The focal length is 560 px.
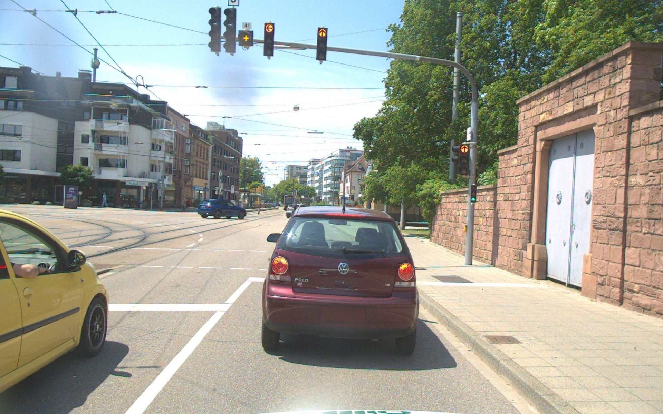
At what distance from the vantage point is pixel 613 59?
911 centimetres

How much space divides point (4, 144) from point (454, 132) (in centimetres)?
5914

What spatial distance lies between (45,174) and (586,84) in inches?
2584

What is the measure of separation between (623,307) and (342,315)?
204 inches

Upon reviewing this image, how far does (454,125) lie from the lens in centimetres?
2394

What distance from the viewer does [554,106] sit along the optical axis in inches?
448

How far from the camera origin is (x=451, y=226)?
2016 cm

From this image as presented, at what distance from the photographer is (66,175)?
2533 inches

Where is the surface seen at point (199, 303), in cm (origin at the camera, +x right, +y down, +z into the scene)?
(-204, 141, 829)

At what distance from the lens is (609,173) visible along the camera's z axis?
9.05m

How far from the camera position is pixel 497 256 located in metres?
14.8

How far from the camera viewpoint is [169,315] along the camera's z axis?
24.2ft

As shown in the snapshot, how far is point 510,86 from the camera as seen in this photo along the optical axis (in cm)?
2125

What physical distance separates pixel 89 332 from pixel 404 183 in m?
34.9

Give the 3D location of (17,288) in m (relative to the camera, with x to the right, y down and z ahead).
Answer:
(-2.27, 0.58, 3.96)

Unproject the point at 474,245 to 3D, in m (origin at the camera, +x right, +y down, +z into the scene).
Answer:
(4.19, 1.23, 16.96)

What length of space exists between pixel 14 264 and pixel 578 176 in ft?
32.3

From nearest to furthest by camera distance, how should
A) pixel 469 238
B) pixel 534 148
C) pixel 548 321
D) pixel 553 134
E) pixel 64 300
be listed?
pixel 64 300 → pixel 548 321 → pixel 553 134 → pixel 534 148 → pixel 469 238

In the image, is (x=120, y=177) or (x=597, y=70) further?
(x=120, y=177)

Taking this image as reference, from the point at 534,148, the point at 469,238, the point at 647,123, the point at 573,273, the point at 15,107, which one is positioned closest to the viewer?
the point at 647,123

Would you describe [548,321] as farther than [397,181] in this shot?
No

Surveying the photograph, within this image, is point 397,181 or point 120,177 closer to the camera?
point 397,181

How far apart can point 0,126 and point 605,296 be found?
70.5 meters
